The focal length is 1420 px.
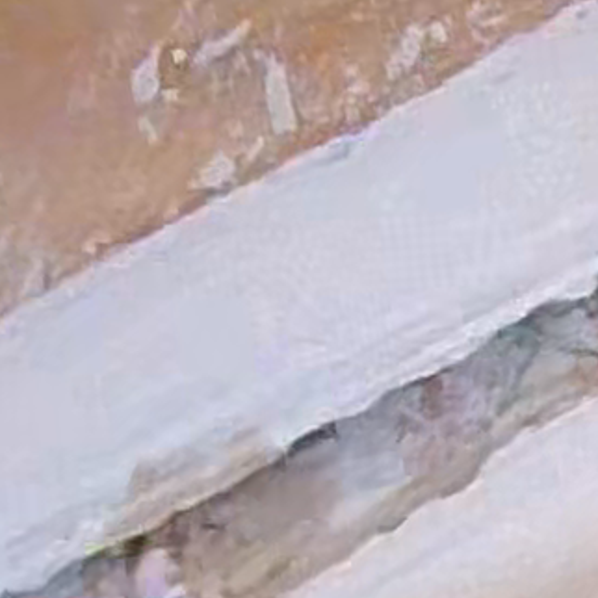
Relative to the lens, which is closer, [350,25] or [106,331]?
[106,331]

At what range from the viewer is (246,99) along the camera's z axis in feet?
2.181

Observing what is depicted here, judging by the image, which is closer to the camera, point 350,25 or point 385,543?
point 385,543

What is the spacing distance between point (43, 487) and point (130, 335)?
7.0 cm

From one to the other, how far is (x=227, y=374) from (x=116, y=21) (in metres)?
0.187

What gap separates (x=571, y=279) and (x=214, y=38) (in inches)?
8.13

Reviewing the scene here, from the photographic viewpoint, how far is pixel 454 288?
1.889 feet

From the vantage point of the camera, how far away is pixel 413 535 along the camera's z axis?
555 millimetres

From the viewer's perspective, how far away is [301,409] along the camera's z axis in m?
0.589

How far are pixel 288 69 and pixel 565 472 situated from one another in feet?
0.762

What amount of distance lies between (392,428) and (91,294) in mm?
141

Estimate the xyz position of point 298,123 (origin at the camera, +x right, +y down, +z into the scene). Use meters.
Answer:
(0.000, -0.080, 0.661)

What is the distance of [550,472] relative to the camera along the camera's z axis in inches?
21.92

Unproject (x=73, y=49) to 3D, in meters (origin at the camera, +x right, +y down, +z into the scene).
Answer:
(-0.102, -0.114, 0.677)

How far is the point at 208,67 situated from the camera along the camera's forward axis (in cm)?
66.9

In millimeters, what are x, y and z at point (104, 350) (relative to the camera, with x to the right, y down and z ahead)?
(-78, 21, 590)

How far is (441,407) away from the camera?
627 millimetres

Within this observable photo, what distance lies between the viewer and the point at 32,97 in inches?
26.61

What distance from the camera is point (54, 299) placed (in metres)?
0.592

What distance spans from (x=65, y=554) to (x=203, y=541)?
0.062m
